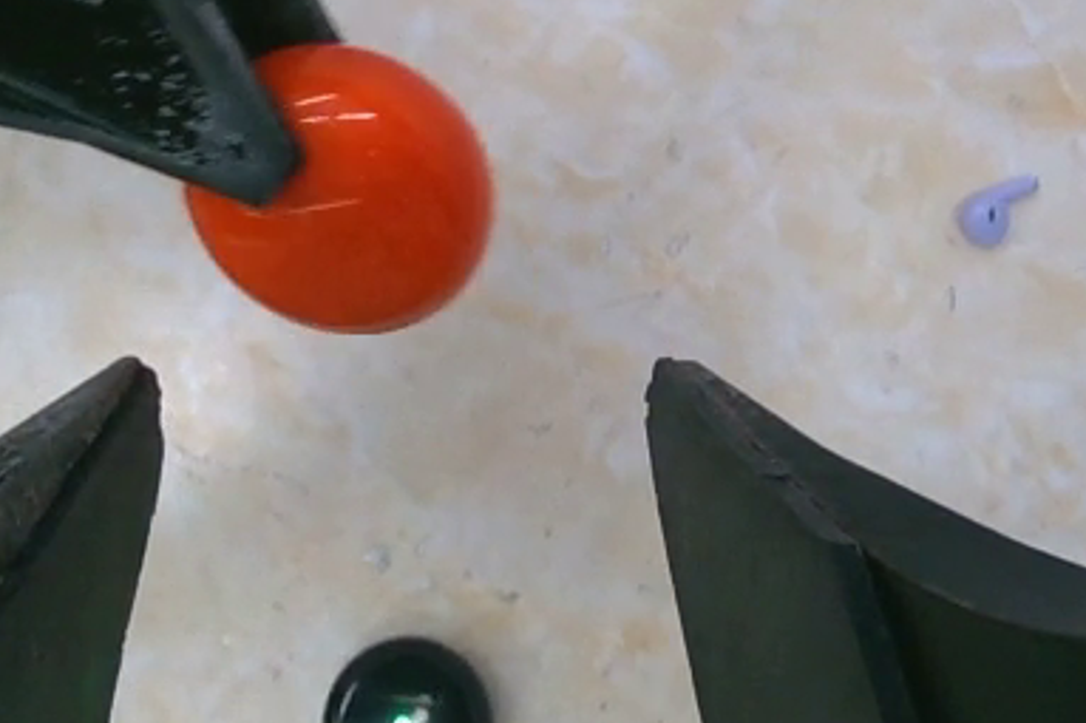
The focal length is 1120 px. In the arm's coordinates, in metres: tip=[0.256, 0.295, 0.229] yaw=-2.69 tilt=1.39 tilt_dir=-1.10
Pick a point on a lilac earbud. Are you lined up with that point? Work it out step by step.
Lilac earbud: pixel (982, 219)
Going straight down, the gripper lands at: (503, 647)
Gap right in the image ≈ 0.164 m
Gap up in the image ≈ 0.128 m
Image right, in the arm's axes = (cos(yaw), sin(yaw)) = (cos(-2.69), sin(-2.69)) = (-0.900, -0.436)
Image up, in the arm's axes = (-sin(yaw), cos(yaw)) = (0.436, -0.900)
Move = gap right × image right + gap up × image up = 0.164 × (-0.900, -0.436) + 0.128 × (0.436, -0.900) = (-0.092, -0.187) m
Goal = tip + move = (0.256, 0.295) + (-0.092, -0.187) = (0.164, 0.108) m
Length of the move = √((-0.092)² + (-0.187)²) = 0.208 m
Lined up (within 0.02 m)? 0.208 ≥ 0.02, so no
